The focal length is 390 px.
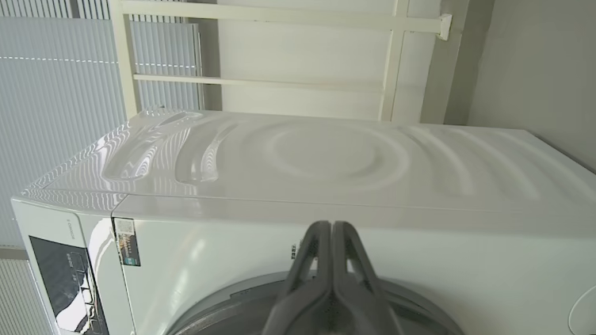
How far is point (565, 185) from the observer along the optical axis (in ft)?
1.63

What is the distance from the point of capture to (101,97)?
1189 mm

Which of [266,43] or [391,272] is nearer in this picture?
[391,272]

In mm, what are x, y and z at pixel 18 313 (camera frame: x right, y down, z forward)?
(-1121, 585, 1571)

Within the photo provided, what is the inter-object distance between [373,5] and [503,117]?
0.48 meters

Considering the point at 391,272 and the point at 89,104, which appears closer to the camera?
the point at 391,272

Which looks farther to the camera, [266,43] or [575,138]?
[266,43]

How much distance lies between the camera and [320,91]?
1.17 m

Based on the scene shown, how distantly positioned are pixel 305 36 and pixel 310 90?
0.523ft

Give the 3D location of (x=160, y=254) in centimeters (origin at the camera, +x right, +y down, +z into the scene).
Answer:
(-15.2, 9.6, 43.4)

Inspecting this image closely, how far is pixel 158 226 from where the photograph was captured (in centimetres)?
41.6

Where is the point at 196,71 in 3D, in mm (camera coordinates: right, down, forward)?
(-297, -283, 1148)

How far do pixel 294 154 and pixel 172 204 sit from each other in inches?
6.89

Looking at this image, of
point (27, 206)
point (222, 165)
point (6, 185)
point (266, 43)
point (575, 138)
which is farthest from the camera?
point (6, 185)

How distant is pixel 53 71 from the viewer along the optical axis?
116.0 centimetres

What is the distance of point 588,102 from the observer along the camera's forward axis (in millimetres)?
580

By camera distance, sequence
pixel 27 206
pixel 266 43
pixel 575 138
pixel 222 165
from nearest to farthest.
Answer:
pixel 27 206, pixel 222 165, pixel 575 138, pixel 266 43

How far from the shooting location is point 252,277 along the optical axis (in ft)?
1.44

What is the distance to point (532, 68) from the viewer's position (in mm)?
727

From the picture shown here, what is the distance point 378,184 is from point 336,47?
744 millimetres

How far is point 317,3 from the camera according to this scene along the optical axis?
106.8 cm

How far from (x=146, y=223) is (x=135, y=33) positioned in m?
0.87

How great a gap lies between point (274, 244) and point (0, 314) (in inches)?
67.95
